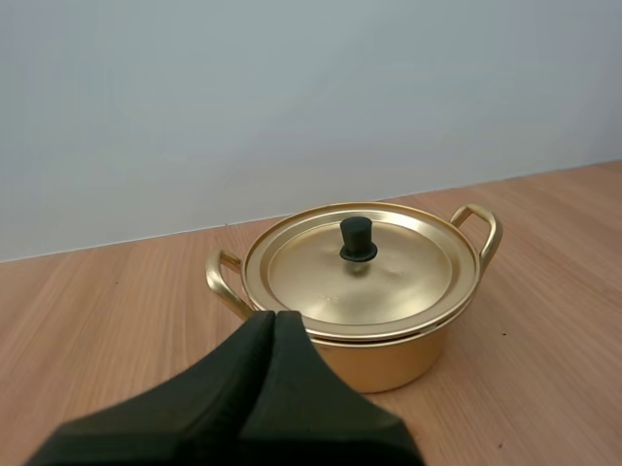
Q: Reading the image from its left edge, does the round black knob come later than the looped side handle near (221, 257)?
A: yes
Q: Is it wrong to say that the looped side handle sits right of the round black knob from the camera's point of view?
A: yes
